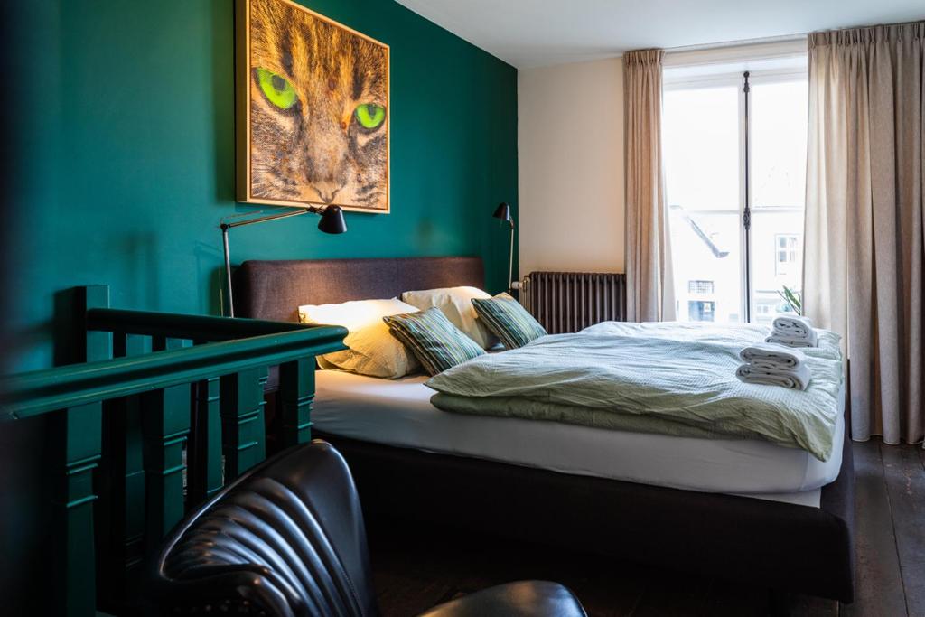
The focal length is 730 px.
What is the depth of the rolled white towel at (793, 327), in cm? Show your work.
Edge pixels: (771, 324), (814, 331)
Physical span ≈ 20.6 cm
Span in pixels = sqrt((814 - 771)^2 + (331 - 324)^2) = 44 px
Depth = focal length * physical span / span in pixels = 730 * 20.6 / 44 = 341.8 cm
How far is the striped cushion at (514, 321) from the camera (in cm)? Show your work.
Edge pixels: (474, 298), (522, 347)
Physical span ≈ 35.2 cm
Span in pixels = sqrt((522 - 474)^2 + (347 - 298)^2) = 69 px
Depth = focal length * physical span / span in pixels = 730 * 35.2 / 69 = 372.4 cm
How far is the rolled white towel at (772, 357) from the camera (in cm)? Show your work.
Edge pixels: (739, 353), (803, 358)
Physical span ≈ 21.6 cm
Span in pixels = sqrt((803 - 739)^2 + (358 - 353)^2) = 64 px
Depth = focal length * physical span / span in pixels = 730 * 21.6 / 64 = 246.4 cm
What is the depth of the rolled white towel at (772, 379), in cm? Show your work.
Edge pixels: (735, 374), (810, 378)
Physical span ≈ 24.7 cm
Span in pixels = sqrt((810 - 735)^2 + (378 - 374)^2) = 75 px
Depth = focal length * physical span / span in pixels = 730 * 24.7 / 75 = 240.4 cm
